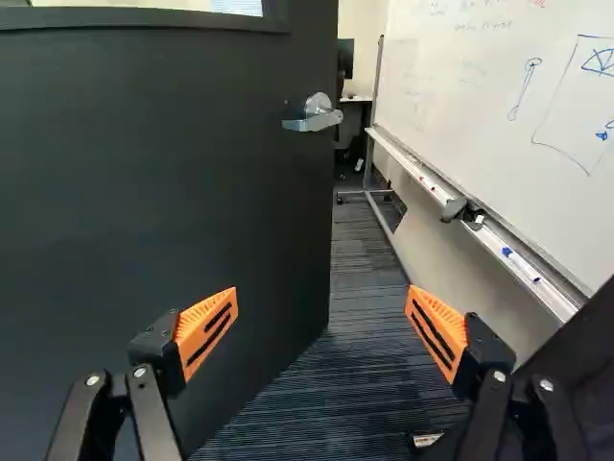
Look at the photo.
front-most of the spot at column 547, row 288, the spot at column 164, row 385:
spot at column 164, row 385
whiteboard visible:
Yes.
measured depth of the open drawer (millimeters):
Not in this picture.
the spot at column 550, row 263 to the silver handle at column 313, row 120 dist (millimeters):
651
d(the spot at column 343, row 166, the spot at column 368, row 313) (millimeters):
2103
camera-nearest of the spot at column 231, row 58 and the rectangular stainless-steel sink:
Not in view.
